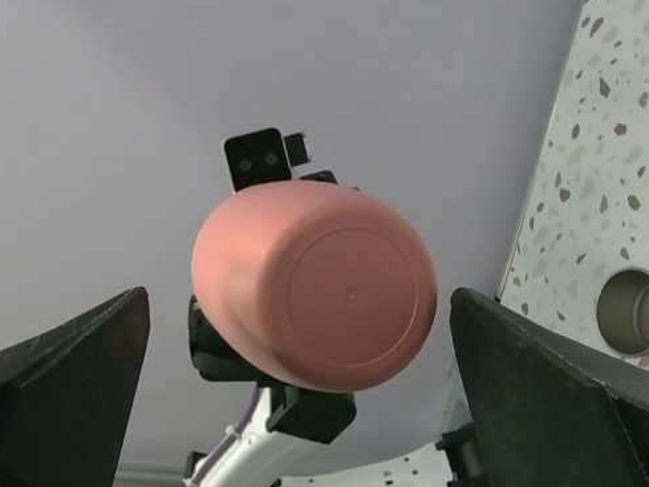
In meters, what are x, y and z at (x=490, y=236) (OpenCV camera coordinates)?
(0.255, -0.010, 0.813)

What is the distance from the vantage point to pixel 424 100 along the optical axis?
740 mm

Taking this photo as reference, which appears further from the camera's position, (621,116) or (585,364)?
(621,116)

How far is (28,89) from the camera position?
2.107 ft

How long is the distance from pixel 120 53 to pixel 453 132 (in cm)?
46.7

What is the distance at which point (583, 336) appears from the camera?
615 mm

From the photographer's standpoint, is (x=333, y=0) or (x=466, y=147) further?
(x=466, y=147)

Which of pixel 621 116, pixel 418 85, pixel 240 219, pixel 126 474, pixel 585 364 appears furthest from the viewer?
pixel 126 474

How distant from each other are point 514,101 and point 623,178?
0.226m

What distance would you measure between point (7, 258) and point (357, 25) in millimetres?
569

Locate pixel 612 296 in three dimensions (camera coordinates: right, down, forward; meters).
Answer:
(0.263, 0.049, 0.485)

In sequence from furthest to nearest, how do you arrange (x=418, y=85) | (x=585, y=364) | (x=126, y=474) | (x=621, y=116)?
(x=126, y=474) → (x=418, y=85) → (x=621, y=116) → (x=585, y=364)

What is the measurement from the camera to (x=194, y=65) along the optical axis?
67.2 centimetres

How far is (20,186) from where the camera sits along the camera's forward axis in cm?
66.9

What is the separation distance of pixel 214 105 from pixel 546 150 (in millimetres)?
460

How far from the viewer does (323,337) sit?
0.448 feet

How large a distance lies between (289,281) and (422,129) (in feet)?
2.159

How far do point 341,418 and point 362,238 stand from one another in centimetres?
31.8

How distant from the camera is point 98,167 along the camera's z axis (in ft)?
2.236

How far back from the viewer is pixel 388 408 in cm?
87.5

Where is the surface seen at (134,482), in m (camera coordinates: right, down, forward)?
(-0.294, 0.371, 0.796)

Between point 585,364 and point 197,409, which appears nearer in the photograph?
point 585,364

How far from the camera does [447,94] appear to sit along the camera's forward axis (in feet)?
2.441
